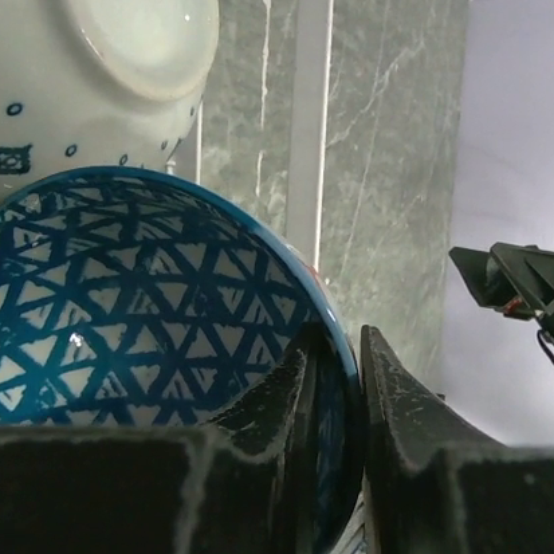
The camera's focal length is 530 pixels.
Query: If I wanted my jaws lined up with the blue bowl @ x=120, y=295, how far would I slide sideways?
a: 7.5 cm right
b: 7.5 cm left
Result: b
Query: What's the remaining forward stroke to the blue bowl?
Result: 2.0 cm
